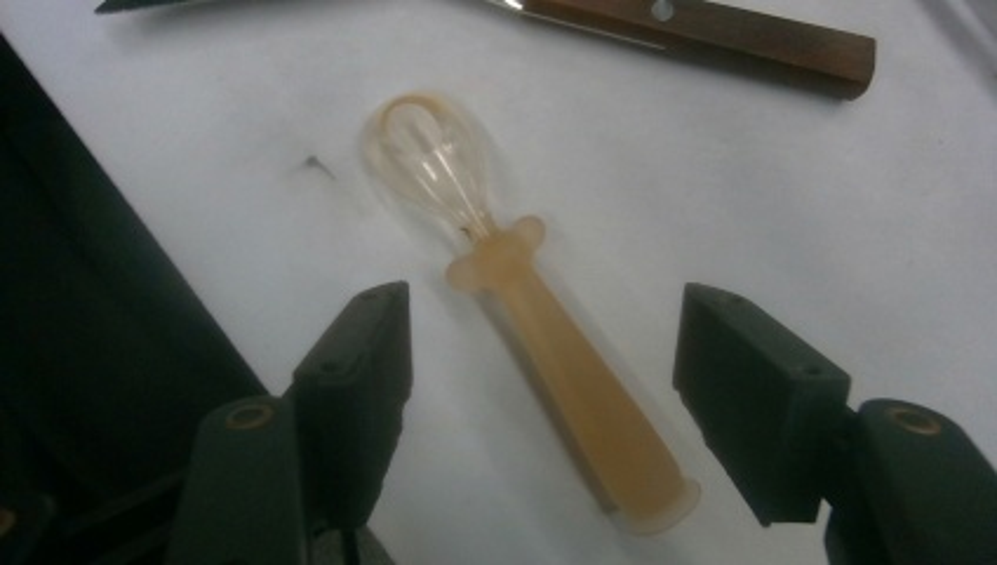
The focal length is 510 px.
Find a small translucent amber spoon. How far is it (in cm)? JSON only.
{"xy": [424, 154], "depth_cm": 14.1}
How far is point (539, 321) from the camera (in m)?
0.135
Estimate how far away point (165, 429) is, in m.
0.218
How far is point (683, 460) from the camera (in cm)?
13.7
